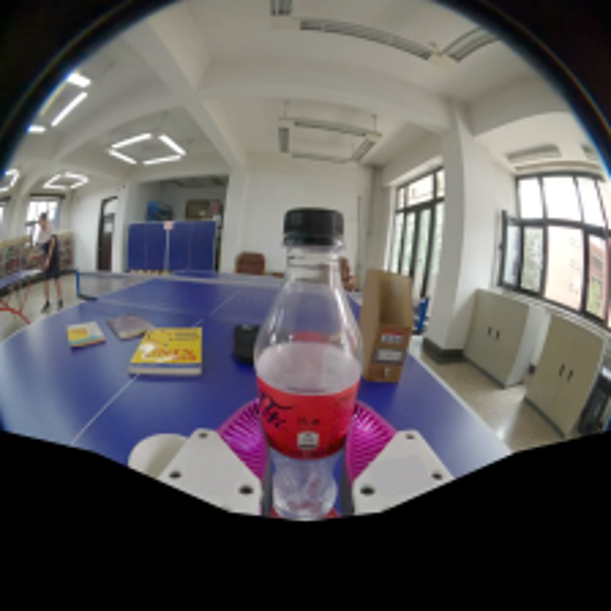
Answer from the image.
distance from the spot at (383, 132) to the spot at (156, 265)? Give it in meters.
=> roughly 6.558 m
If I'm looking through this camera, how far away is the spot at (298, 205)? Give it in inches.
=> roughly 232.1 in
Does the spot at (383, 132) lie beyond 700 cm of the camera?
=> nope
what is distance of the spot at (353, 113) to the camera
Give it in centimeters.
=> roughly 307.6 cm
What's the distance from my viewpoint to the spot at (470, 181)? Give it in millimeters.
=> roughly 2097 mm
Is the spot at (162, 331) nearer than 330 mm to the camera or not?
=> nope
